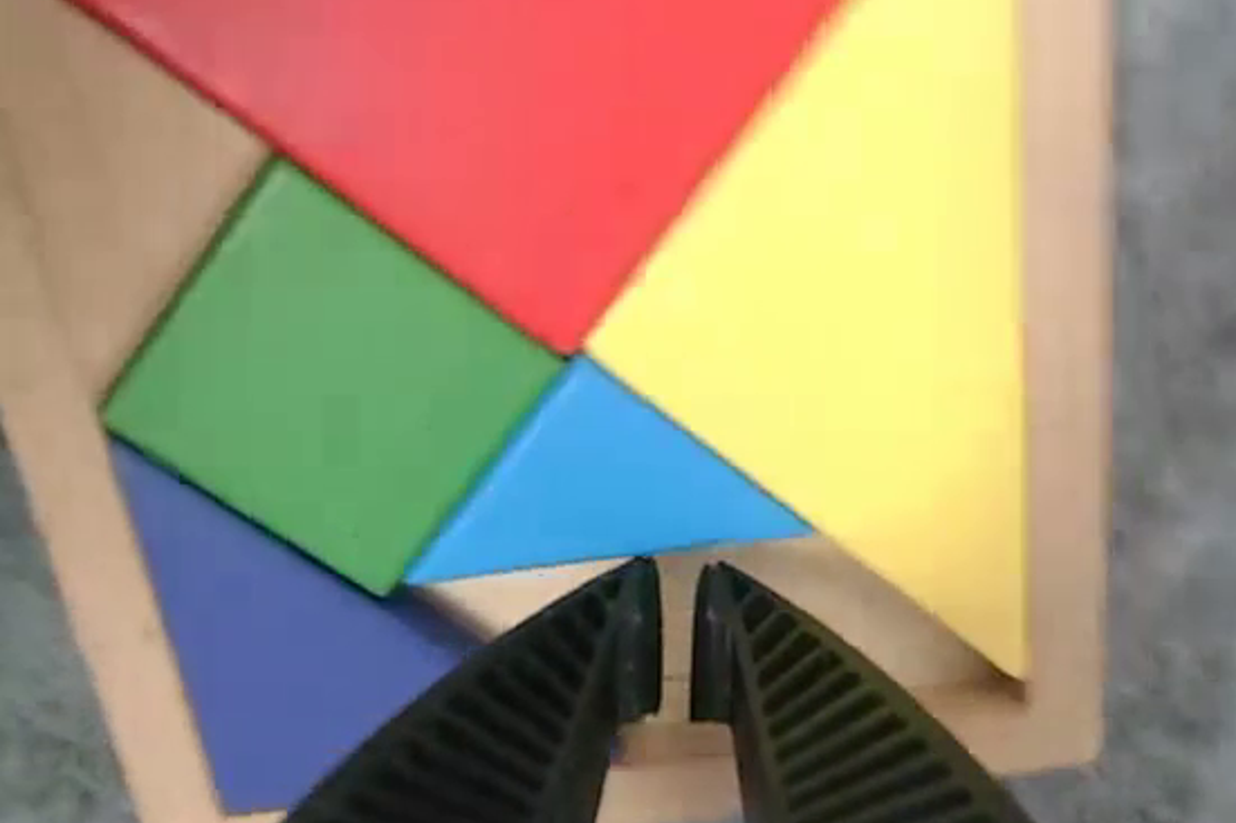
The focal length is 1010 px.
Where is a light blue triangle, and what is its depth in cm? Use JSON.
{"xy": [588, 481], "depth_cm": 12.2}
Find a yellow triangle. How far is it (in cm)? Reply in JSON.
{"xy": [898, 341], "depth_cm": 12.0}
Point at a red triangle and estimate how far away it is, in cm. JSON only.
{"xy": [496, 50], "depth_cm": 10.3}
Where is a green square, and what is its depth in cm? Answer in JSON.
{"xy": [339, 373], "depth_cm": 11.1}
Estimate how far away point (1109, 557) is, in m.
0.135
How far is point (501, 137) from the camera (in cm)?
10.6
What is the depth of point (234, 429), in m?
0.112
